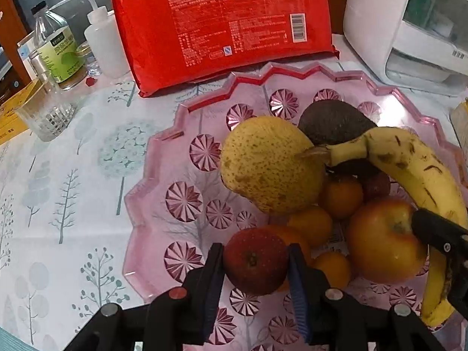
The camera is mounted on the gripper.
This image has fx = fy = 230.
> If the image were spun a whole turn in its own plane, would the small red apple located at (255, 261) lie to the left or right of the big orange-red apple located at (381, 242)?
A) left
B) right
A
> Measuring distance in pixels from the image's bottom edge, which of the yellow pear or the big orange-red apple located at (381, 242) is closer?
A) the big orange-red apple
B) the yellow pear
A
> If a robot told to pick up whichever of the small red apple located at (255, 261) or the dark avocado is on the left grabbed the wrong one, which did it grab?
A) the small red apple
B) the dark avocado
B
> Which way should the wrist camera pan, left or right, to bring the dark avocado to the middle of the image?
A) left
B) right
B
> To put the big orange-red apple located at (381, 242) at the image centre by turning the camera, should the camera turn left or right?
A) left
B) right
B
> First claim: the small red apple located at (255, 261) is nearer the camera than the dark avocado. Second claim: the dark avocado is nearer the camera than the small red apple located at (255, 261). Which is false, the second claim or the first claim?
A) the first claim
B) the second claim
B
